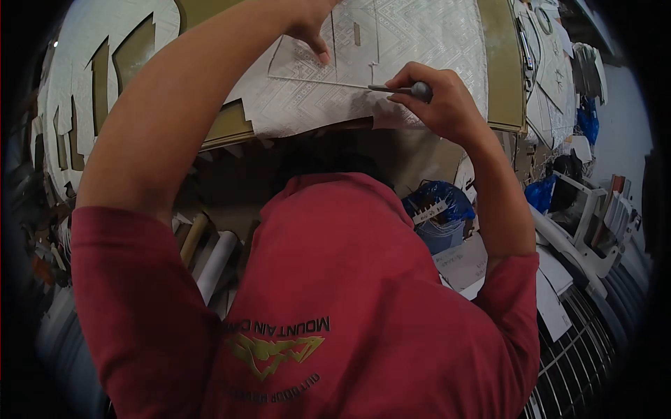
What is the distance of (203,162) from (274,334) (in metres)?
1.358

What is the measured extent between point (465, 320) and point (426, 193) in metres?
1.262

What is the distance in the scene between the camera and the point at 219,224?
139.3 cm

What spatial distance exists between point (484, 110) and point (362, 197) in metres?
0.290

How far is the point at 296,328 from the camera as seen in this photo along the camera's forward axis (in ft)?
0.467

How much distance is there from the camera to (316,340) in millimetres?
130

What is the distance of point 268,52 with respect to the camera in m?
0.256

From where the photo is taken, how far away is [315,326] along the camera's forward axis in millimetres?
140

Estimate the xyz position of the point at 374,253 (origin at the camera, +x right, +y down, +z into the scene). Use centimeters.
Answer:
(4.8, 5.6, 23.8)

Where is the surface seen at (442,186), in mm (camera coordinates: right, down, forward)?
(731, -116, 1288)

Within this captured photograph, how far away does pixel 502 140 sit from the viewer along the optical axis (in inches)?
48.22

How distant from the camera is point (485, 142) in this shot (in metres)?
0.193

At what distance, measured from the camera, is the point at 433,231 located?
122.6 centimetres

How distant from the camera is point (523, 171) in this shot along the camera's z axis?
52.73 inches

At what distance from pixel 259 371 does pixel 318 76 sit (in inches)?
13.97

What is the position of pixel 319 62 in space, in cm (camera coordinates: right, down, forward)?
(-1.8, -21.2, 26.9)

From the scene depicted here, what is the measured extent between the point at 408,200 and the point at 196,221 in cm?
147.2
